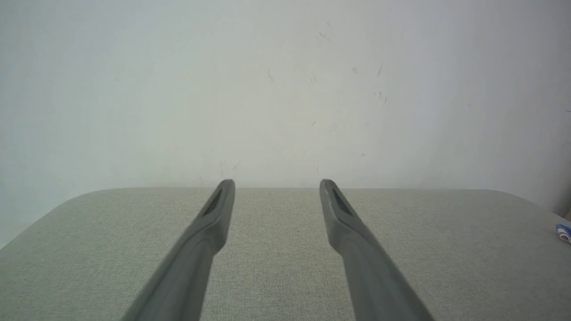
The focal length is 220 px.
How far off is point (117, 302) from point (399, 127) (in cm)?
67.1

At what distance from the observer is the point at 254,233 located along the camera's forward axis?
1.050 feet

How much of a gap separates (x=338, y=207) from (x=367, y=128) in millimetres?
562

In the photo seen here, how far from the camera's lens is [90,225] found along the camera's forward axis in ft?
1.07

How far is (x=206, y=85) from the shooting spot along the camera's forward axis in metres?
0.51

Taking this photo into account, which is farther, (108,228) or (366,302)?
(108,228)

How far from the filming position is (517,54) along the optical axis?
0.55 meters

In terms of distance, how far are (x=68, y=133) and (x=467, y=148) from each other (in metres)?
1.10

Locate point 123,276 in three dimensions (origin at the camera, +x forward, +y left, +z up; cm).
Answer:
(24.2, 18.4, -12.0)

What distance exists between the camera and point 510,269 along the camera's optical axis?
28.3cm

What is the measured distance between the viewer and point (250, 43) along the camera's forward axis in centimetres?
48.1

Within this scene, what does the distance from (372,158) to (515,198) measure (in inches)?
14.04

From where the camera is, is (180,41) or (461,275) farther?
(180,41)

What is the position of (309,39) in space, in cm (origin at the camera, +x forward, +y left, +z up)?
(49.1, -5.5, 29.7)

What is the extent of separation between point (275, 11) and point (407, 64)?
0.34 meters

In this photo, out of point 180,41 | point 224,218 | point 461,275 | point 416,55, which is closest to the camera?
point 224,218

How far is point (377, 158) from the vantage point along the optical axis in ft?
2.08

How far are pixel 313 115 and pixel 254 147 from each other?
17.5cm

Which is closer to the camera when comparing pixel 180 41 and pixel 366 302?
pixel 366 302

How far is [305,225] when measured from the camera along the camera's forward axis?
0.34m

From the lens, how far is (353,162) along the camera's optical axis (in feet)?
2.08

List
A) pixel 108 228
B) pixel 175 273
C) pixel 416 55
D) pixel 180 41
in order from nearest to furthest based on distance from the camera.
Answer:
pixel 175 273
pixel 108 228
pixel 180 41
pixel 416 55

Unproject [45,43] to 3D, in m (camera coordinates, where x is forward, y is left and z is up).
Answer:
(0.431, 0.513, 0.274)
